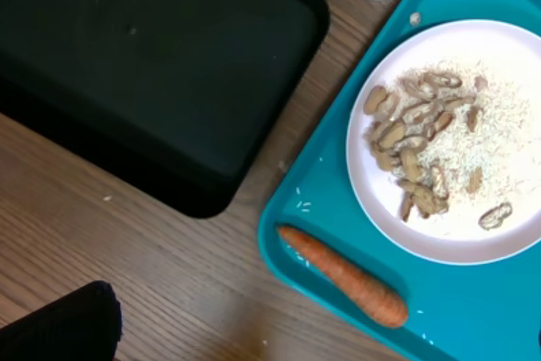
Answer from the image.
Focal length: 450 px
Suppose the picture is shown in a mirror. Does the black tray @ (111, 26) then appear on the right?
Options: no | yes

yes

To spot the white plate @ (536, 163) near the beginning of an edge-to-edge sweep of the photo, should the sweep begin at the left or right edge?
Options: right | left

right

